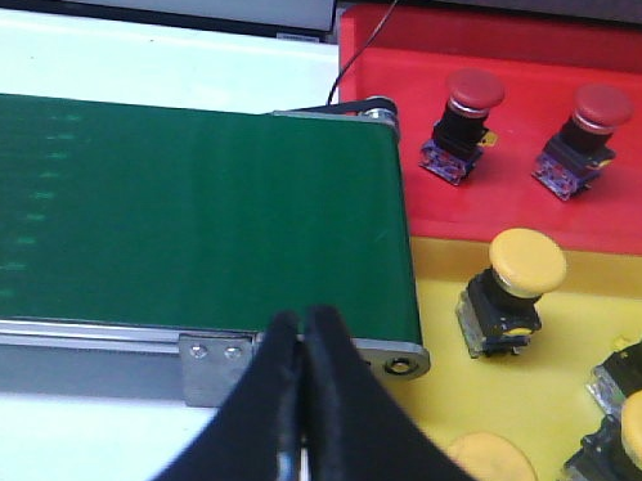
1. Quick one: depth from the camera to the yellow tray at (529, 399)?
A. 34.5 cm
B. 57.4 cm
A. 34.5 cm
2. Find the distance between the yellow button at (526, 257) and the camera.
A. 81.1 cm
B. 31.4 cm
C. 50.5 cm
B. 31.4 cm
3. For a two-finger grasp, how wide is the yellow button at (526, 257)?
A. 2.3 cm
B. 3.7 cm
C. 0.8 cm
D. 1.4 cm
B. 3.7 cm
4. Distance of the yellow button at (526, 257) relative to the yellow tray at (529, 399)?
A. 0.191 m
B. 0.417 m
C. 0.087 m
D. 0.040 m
C. 0.087 m
